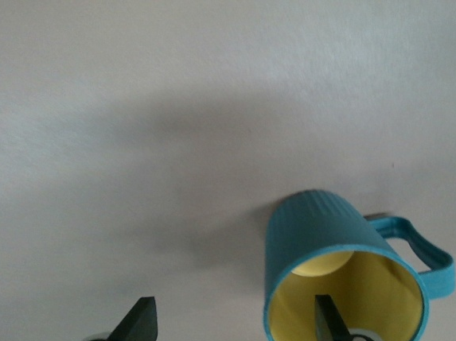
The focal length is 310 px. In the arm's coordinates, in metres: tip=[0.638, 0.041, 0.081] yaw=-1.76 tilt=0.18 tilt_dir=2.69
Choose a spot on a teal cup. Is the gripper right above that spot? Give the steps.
Teal cup: at (323, 249)
Spot straight below the gripper: (246, 236)
Offset right in the image ~ 0.045 m
Offset up in the image ~ 0.031 m, ignoring height (the point only appears below the landing spot because of the viewpoint)
Image right, in the arm's axes = (cos(yaw), sin(yaw)) = (cos(-1.76), sin(-1.76)) = (-0.188, -0.982)
Image up, in the arm's axes = (-sin(yaw), cos(yaw)) = (0.982, -0.188)
Move = offset right * image right + offset up * image up = 0.045 * (-0.188, -0.982) + 0.031 * (0.982, -0.188) = (0.022, -0.050) m
Target = tip + move = (0.638, 0.041) + (0.022, -0.050) = (0.660, -0.009) m
Distance to move = sqrt(0.022**2 + (-0.050)**2) = 0.055 m
Lined up (within 0.02 m)? 0.055 >= 0.02, so no
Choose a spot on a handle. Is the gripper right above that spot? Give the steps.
Handle: at (438, 280)
Spot straight below the gripper: (246, 236)
Offset right in the image ~ 0.115 m
Offset up in the image ~ 0.004 m
Image right, in the arm's axes = (cos(yaw), sin(yaw)) = (cos(-1.76), sin(-1.76)) = (-0.188, -0.982)
Image up, in the arm's axes = (-sin(yaw), cos(yaw)) = (0.982, -0.188)
Move = offset right * image right + offset up * image up = 0.115 * (-0.188, -0.982) + 0.004 * (0.982, -0.188) = (-0.018, -0.114) m
Target = tip + move = (0.638, 0.041) + (-0.018, -0.114) = (0.620, -0.073) m
Distance to move = sqrt((-0.018)**2 + (-0.114)**2) = 0.115 m
Lined up (within 0.02 m)? 0.115 >= 0.02, so no
